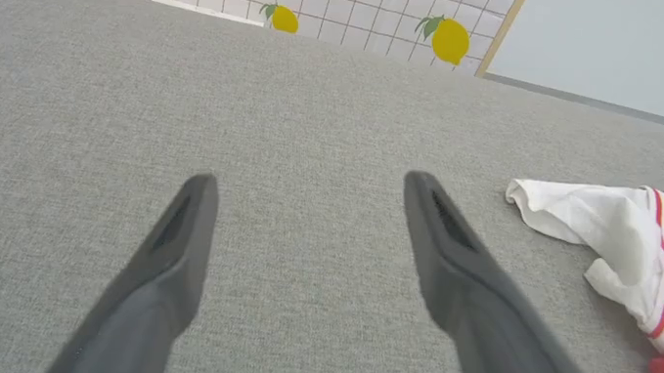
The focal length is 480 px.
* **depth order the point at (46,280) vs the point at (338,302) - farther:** point at (338,302)
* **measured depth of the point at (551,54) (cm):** 119.7
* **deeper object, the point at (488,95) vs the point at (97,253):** point at (488,95)
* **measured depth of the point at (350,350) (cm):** 20.8
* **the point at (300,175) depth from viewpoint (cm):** 27.4
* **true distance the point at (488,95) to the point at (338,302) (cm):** 29.5
